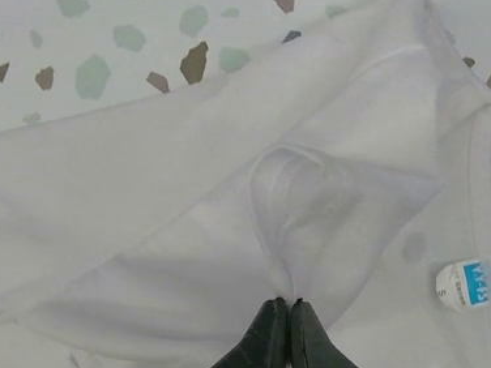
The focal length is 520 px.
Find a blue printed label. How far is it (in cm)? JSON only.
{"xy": [475, 278], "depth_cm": 26.4}
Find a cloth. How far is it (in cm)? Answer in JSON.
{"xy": [95, 252], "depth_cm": 24.7}
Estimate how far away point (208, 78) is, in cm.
24.9
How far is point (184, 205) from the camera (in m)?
0.246
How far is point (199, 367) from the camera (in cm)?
24.8
